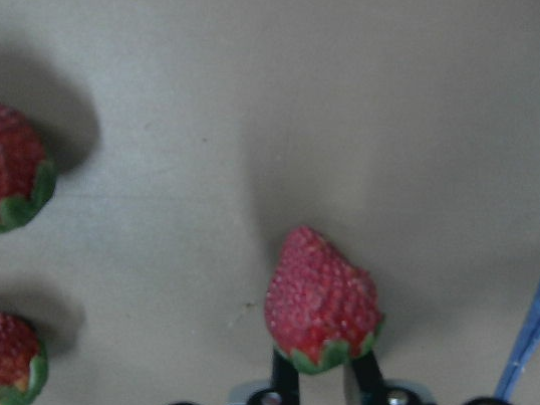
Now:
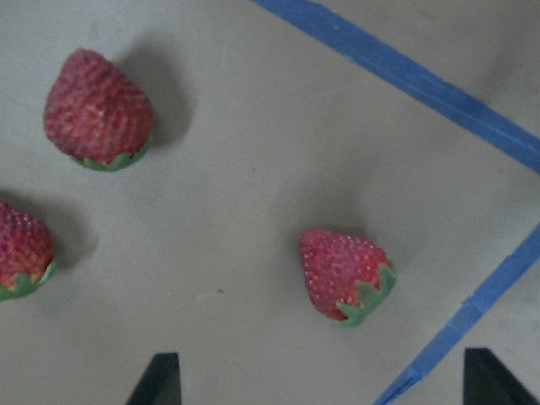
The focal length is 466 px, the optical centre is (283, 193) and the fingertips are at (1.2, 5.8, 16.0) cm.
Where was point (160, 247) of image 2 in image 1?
[153, 285]
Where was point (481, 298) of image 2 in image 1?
out of view
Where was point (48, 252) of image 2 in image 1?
[26, 347]
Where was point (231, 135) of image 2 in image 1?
[152, 112]
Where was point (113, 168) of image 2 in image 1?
[13, 222]
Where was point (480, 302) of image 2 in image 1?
out of view
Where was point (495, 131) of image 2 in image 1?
out of view
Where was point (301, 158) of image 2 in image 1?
[255, 96]
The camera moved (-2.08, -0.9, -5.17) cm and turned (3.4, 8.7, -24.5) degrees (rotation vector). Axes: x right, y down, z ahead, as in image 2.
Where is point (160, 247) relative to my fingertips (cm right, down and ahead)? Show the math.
In image 1: (153, 285)
Lens distortion: small
With the camera's turn undone = (153, 285) rotated by (-3.4, -8.7, 24.5) degrees = (38, 237)
Parallax in x = 38 - 160 = -122 px
Pixels from centre = 38 - 283 = -245 px
Depth = (focal length · move right - pixels from centre · move ahead) / parallax = (466 · (-2.08) - (-245) · (-5.17)) / (-122) = (-969.28 - 1266.65) / (-122) = -2235.93 / (-122) = 18.3 cm
Right of the camera = (x - centre x) · depth / focal length = (160 - 283) · 18.3 / 466 = -4.8 cm
Down from the camera = (y - centre y) · depth / focal length = (247 - 193) · 18.3 / 466 = 2.1 cm
From the fingertips = (right, down, depth) - fingertips = (-4.8, 2.1, 18.3) - (1.2, 5.8, 16.0) = (-6.0, -3.7, 2.3) cm
Is that point where the fingertips would close? no
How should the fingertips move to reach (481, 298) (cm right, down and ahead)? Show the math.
In image 1: out of view, so can't triangulate
Depth ≈ 18.6 cm
Right of the camera = (x - centre x) · depth / focal length = (481 - 283) · 18.6 / 466 = 7.9 cm
Down from the camera = (y - centre y) · depth / focal length = (298 - 193) · 18.6 / 466 = 4.2 cm
From the fingertips = (right, down, depth) - fingertips = (7.9, 4.2, 18.6) - (1.2, 5.8, 16.0) = (6.7, -1.6, 2.6) cm
Is that point where the fingertips would close? no
